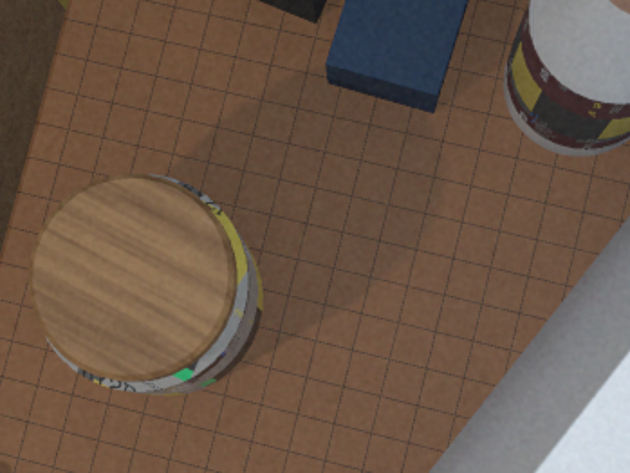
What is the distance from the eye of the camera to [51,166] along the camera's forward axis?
576 millimetres

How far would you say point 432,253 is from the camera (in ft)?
1.856

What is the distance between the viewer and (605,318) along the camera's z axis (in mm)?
349

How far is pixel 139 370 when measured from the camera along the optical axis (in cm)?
46.9

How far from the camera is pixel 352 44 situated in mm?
545

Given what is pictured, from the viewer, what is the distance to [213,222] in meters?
0.475

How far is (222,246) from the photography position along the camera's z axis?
1.555ft

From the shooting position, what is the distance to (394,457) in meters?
0.556
